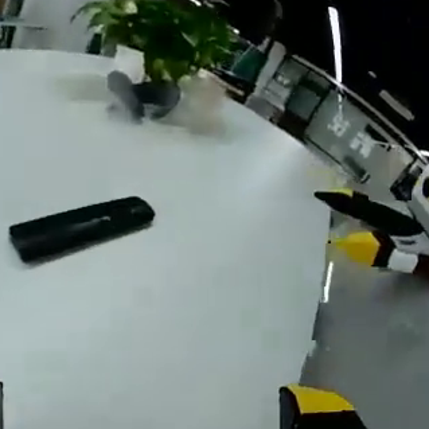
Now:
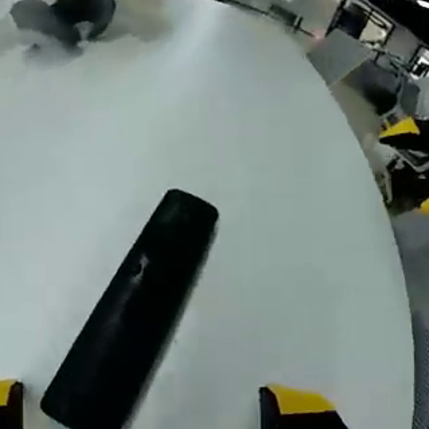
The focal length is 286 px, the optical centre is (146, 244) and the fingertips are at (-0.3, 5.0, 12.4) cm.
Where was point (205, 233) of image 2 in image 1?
[141, 222]
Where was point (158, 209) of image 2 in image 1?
[124, 199]
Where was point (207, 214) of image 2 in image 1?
[147, 212]
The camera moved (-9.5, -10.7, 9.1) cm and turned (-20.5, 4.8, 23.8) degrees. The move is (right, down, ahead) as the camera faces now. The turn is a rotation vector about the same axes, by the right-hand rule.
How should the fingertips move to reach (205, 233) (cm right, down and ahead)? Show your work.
Match in image 1: (141, 222)
Lens distortion: small
Without the rotation = (141, 222) rotated by (20.5, -4.8, -23.8) degrees = (84, 124)
Shift in x = 84 − 205 = -121 px
Pixels from centre = 84 − 146 = -62 px
Depth = (focal length × move right − pixels from centre × move ahead) ÷ shift = (286 × (-9.5) − (-62) × 9.1) ÷ (-121) = (-2717 − (-564.2)) ÷ (-121) = -2152.8 ÷ (-121) = 17.8 cm
Right of the camera = (x − centre x) × depth ÷ focal length = (205 − 146) × 17.8 ÷ 286 = 3.7 cm
Down from the camera = (y − centre y) × depth ÷ focal length = (233 − 244) × 17.8 ÷ 286 = -0.7 cm
From the fingertips = (right, down, depth) − fingertips = (3.7, -0.7, 17.8) − (-0.3, 5.0, 12.4) = (4.0, -5.7, 5.4) cm
Would the fingertips close on that exact spot? no
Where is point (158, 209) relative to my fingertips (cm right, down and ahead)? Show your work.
Match in image 1: (124, 199)
Lens distortion: small
Without the rotation = (124, 199) rotated by (20.5, -4.8, -23.8) degrees = (54, 105)
Shift in x = 54 − 158 = -104 px
Pixels from centre = 54 − 146 = -92 px
Depth = (focal length × move right − pixels from centre × move ahead) ÷ shift = (286 × (-9.5) − (-92) × 9.1) ÷ (-104) = (-2717 − (-837.2)) ÷ (-104) = -1879.8 ÷ (-104) = 18.1 cm
Right of the camera = (x − centre x) × depth ÷ focal length = (158 − 146) × 18.1 ÷ 286 = 0.8 cm
Down from the camera = (y − centre y) × depth ÷ focal length = (209 − 244) × 18.1 ÷ 286 = -2.2 cm
From the fingertips = (right, down, depth) − fingertips = (0.8, -2.2, 18.1) − (-0.3, 5.0, 12.4) = (1.1, -7.2, 5.7) cm
Would the fingertips close on that exact spot? no
